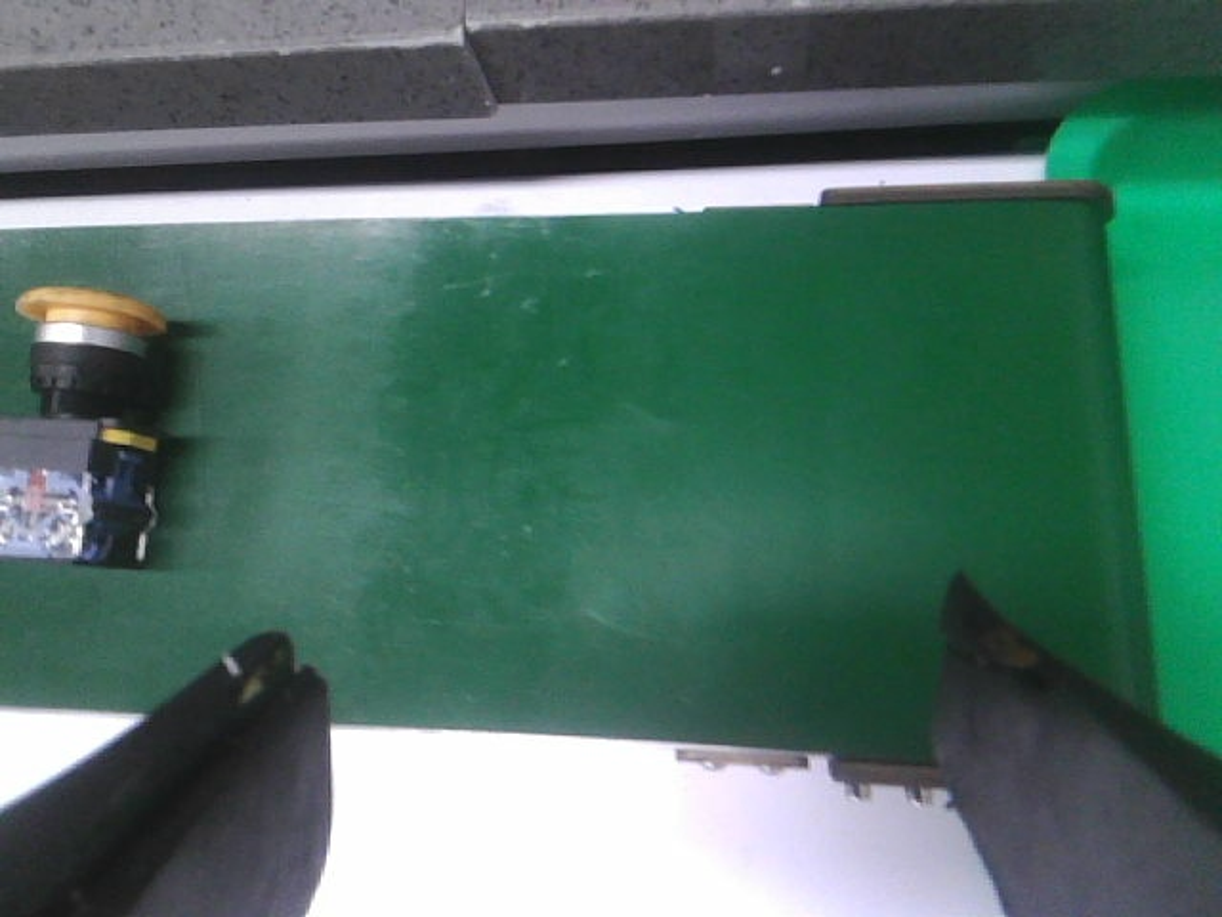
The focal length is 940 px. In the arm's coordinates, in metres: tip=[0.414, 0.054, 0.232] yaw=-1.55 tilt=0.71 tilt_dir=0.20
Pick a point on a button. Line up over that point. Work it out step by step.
Button: pixel (81, 430)
Where the gripper would land: (705, 733)
Offset right in the image ≈ -0.159 m
Offset up in the image ≈ 0.079 m
Image right, in the arm's axes = (cos(yaw), sin(yaw)) = (cos(-1.55), sin(-1.55)) = (0.021, -1.000)
Image up, in the arm's axes = (-sin(yaw), cos(yaw)) = (1.000, 0.021)
Move = offset right * image right + offset up * image up = -0.159 * (0.021, -1.000) + 0.079 * (1.000, 0.021) = (0.076, 0.161) m
New position = tip + move = (0.414, 0.054) + (0.076, 0.161) = (0.490, 0.215) m
Distance to move = sqrt(0.076^2 + 0.161^2) = 0.178 m
Lined up to begin with (within 0.02 m)? 0.178 >= 0.02, so no
